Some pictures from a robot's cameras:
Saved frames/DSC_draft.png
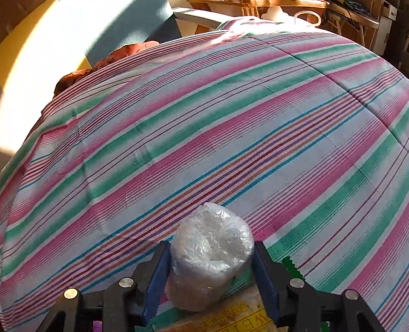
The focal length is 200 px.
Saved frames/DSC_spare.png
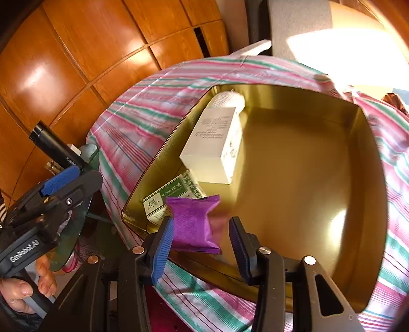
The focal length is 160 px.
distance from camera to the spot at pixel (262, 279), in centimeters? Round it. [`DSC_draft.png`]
around 8 cm
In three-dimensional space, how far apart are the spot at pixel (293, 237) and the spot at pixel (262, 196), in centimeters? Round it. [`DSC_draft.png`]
around 4 cm
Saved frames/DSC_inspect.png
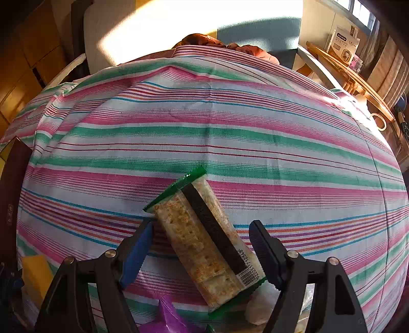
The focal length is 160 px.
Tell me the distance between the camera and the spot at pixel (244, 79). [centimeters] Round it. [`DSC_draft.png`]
around 23 cm
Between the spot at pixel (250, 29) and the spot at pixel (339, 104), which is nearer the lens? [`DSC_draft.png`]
the spot at pixel (339, 104)
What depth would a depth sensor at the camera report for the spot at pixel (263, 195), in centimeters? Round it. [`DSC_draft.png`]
around 14 cm
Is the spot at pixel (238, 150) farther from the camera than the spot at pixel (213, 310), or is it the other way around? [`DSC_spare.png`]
the spot at pixel (238, 150)
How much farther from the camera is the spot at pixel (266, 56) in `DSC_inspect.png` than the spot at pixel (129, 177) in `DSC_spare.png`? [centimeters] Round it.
12 cm
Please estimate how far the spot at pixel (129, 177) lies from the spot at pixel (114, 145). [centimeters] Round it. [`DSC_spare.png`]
around 15 cm
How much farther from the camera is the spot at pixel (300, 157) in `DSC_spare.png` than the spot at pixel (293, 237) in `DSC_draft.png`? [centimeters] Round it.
6 cm
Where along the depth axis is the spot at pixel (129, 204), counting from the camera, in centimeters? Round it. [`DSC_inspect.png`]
around 13 cm
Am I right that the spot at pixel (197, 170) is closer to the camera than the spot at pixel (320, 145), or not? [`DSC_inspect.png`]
yep
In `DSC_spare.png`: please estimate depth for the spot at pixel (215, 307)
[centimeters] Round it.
around 12 cm
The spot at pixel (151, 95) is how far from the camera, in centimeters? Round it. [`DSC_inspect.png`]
around 19 cm
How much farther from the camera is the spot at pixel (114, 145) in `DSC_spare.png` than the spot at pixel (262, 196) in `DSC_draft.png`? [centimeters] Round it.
22 cm
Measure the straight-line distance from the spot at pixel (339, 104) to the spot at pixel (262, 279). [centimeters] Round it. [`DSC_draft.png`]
around 21 cm
